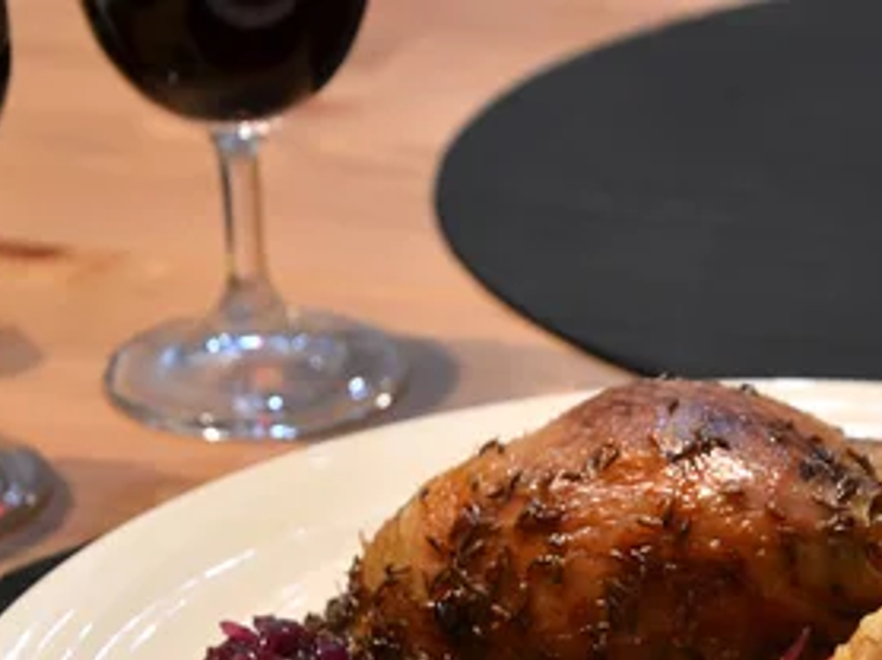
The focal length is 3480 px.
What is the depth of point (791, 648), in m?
0.596
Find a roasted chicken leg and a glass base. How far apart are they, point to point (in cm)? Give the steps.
Roasted chicken leg: pixel (763, 563), depth ≈ 59.3 cm
Glass base: pixel (258, 379), depth ≈ 83.6 cm
Gap across the image ≈ 12.8 cm
Depth gap = 83.6 − 59.3 = 24.3 cm
Distance = √(gap across the image² + depth gap²) = √(12.8² + 24.3²) = 27.5 cm
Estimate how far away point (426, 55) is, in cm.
109.3
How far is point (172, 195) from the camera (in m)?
0.967
